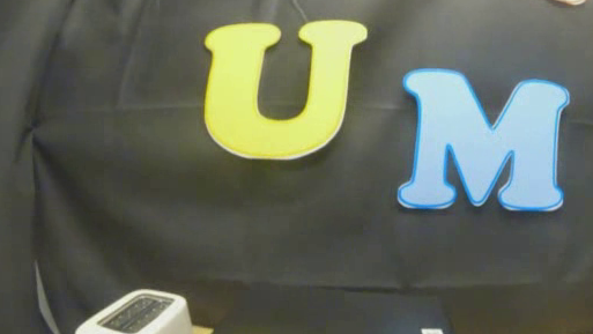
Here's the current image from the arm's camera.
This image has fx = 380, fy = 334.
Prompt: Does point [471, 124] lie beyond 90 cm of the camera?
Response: No

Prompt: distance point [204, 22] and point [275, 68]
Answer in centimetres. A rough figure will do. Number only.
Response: 23

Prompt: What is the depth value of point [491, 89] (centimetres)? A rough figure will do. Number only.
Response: 66

